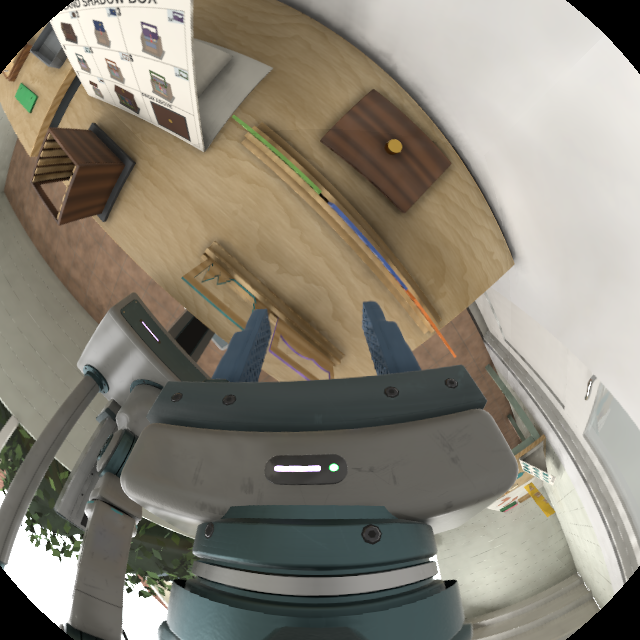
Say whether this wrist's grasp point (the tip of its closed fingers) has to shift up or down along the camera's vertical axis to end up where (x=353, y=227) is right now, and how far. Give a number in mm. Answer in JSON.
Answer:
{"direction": "up", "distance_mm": 110}

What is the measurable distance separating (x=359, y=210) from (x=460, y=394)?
376 mm

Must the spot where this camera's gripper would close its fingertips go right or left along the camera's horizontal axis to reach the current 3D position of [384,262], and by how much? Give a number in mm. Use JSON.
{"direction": "right", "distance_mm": 86}

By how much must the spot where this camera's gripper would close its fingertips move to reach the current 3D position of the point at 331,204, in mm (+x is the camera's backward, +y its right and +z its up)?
(-113, 17, 141)

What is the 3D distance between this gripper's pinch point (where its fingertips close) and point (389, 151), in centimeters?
31.2

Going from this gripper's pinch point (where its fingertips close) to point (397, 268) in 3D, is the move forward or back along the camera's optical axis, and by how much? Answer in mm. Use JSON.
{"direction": "forward", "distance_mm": 256}

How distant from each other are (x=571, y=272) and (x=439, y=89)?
0.358 meters

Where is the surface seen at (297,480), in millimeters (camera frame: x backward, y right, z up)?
(-45, -5, -35)

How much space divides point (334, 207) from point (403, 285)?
0.451 ft

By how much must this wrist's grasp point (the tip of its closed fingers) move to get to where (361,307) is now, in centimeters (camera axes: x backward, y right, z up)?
(-30.2, 8.3, 2.3)

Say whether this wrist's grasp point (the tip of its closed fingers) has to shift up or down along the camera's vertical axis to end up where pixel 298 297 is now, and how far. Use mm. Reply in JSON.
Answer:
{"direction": "up", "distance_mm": 41}

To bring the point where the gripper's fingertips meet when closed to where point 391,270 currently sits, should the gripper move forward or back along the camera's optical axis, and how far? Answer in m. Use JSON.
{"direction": "forward", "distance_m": 0.140}

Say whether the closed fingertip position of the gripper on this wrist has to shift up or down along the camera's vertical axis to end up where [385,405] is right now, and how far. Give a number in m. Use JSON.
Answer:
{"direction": "down", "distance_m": 0.026}

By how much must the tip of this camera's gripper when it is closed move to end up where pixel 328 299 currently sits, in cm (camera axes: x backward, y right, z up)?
(-29.3, 1.9, 3.7)

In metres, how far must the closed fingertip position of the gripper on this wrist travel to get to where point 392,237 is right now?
0.306

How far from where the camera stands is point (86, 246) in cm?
108.7

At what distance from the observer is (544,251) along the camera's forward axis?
291 mm

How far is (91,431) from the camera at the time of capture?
0.924 m

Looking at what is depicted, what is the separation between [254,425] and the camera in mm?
62

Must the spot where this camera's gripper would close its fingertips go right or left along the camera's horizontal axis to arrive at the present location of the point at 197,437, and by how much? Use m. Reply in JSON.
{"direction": "left", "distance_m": 0.031}
